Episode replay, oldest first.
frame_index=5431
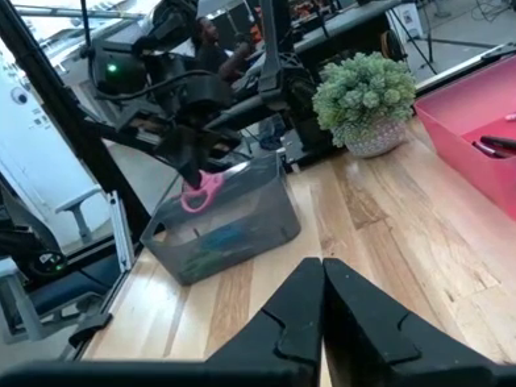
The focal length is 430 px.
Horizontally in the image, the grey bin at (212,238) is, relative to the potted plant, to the left.
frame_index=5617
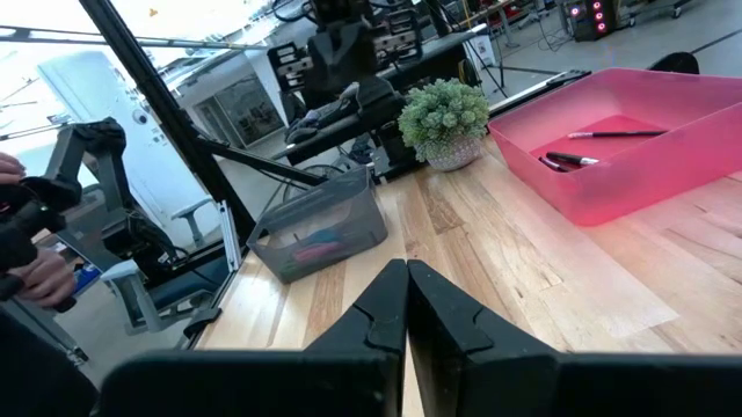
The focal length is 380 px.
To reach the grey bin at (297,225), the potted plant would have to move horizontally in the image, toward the left.
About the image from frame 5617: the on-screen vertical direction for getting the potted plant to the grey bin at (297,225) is down
